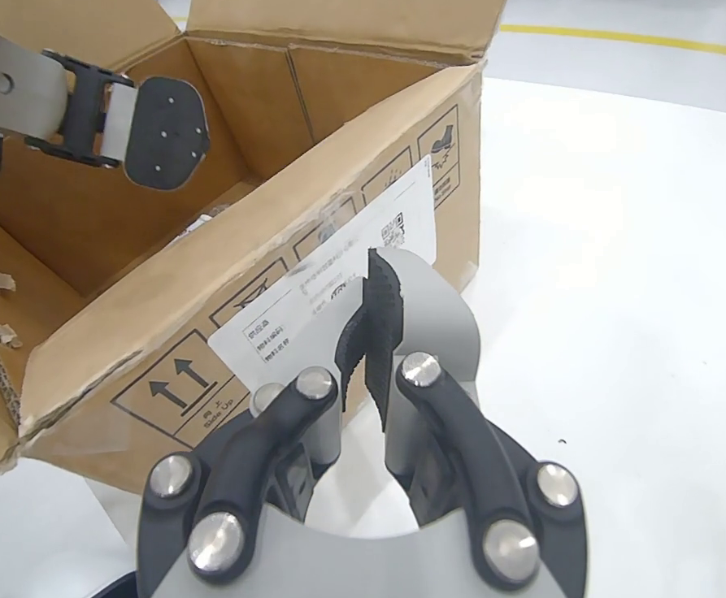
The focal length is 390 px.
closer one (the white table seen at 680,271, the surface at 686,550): The surface at 686,550
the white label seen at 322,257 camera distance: 160 mm
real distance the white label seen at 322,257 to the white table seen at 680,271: 269 mm
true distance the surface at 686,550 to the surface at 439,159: 230 mm
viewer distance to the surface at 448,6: 189 mm
